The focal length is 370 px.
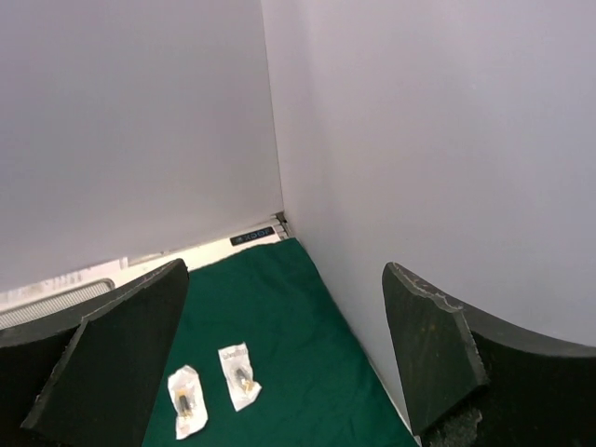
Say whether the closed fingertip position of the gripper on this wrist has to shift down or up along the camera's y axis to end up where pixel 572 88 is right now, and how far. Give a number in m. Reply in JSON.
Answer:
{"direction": "up", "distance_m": 0.104}

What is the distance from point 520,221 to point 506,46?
13.0 cm

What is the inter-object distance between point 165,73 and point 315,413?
666 millimetres

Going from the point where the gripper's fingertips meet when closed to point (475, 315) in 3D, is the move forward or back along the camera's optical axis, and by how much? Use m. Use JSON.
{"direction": "back", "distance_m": 0.059}

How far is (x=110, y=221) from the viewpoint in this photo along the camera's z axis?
0.830 metres

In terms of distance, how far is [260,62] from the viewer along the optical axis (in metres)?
0.747

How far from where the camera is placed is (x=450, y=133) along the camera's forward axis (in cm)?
32.8

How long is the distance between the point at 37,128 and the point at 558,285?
2.679 ft

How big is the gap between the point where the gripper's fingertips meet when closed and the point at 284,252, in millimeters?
708

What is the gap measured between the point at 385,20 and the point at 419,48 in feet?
0.199

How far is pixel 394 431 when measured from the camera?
549mm

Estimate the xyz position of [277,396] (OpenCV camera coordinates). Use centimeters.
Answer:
(-3.5, 27.5, 59.8)

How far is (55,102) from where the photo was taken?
2.144 ft

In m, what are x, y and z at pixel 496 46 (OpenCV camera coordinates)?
(0.144, -0.133, 0.261)

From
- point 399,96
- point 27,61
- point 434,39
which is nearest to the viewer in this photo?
point 434,39

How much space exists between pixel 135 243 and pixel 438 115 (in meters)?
0.779

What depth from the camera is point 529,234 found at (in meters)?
0.281

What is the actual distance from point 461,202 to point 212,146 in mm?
609

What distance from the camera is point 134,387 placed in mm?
104

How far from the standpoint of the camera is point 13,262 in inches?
31.47

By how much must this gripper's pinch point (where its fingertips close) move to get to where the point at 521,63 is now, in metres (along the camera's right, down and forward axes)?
(0.160, -0.130, 0.098)

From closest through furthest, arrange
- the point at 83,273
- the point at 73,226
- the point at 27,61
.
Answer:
the point at 27,61, the point at 73,226, the point at 83,273

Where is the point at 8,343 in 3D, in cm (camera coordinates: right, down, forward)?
(-5.2, 2.1, 6.5)

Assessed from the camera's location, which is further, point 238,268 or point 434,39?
point 238,268

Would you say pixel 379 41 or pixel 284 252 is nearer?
pixel 379 41

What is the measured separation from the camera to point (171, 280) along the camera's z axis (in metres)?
0.134
